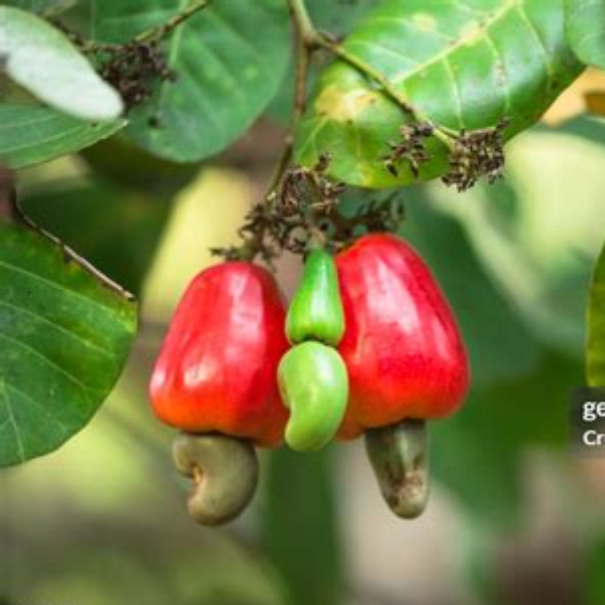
the green cashew nut @ <312, 394> range from camera (metres) = 0.824
viewer distance to the dried flower cluster @ <308, 218> (metres) = 0.883
depth of the fruit cluster @ <310, 370> (metres) = 0.829
est. distance the red cashew apple @ <396, 338> to the dried flower cluster @ <308, 218> (metres) = 0.054
direct distance the green cashew nut @ <312, 394>–the fruit cluster @ <310, 370> (metres) = 0.009
the spot at pixel <531, 3> z distance from camera (metres) = 0.903
estimated depth of the red cashew apple @ <396, 338> (metres) = 0.866
